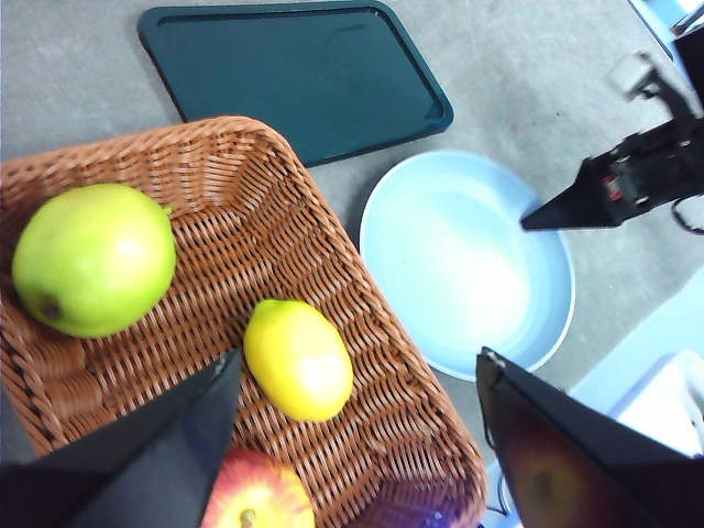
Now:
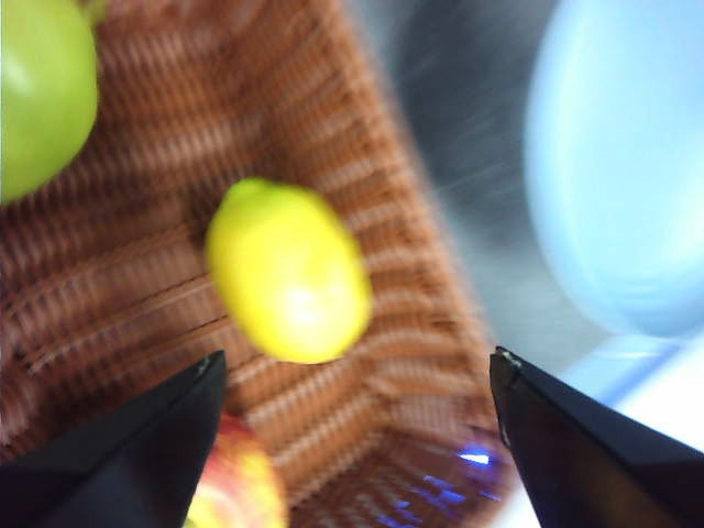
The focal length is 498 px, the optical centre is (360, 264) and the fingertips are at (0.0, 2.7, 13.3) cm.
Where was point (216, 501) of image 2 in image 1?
[269, 495]
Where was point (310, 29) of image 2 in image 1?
[300, 199]
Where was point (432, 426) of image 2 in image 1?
[417, 467]
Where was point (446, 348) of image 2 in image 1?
[420, 399]
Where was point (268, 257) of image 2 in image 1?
[286, 341]
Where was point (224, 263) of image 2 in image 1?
[257, 349]
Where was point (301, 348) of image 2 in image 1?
[315, 402]
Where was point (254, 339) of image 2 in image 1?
[281, 401]
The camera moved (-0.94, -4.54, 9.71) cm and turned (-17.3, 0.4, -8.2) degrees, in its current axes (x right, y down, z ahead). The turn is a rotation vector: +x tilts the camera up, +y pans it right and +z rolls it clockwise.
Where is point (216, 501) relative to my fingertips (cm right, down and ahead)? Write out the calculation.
Match in image 1: (269, 495)
Lens distortion: small
Corrected for the turn = (269, 495) rotated by (17.3, -0.4, 8.2) degrees = (254, 317)
Parallax in y = 317 − 501 = -184 px
Pixels from centre = 317 − 264 = 53 px
Depth = (focal length × move down − pixels from centre × move ahead) ÷ parallax = (498 × (-4.54) − 53 × 9.71) ÷ (-184) = (-2260.92 − 514.63) ÷ (-184) = -2775.55 ÷ (-184) = 15.1 cm
Right of the camera = (x − centre x) × depth ÷ focal length = (216 − 360) × 15.1 ÷ 498 = -4.4 cm
Down from the camera = (y − centre y) × depth ÷ focal length = (501 − 264) × 15.1 ÷ 498 = 7.2 cm
Offset = (right, down, depth) − fingertips = (-4.4, 7.2, 15.1) − (0.0, 2.7, 13.3) = (-4.4, 4.5, 1.8) cm
Would closing now pinch that exact spot? no
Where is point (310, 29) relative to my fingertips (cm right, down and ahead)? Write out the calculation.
Match in image 1: (300, 199)
Lens distortion: small
Corrected for the turn = (300, 199) rotated by (17.3, -0.4, 8.2) degrees = (313, 26)
Parallax in x = 313 − 310 = 3 px, too small to triangulate
Estimated depth ≈ 20.9 cm
Right of the camera = (x − centre x) × depth ÷ focal length = (310 − 360) × 20.9 ÷ 498 = -2.1 cm
Down from the camera = (y − centre y) × depth ÷ focal length = (29 − 264) × 20.9 ÷ 498 = -9.9 cm
Offset = (right, down, depth) − fingertips = (-2.1, -9.9, 20.9) − (0.0, 2.7, 13.3) = (-2.1, -12.6, 7.6) cm
Would closing now pinch that exact spot? no
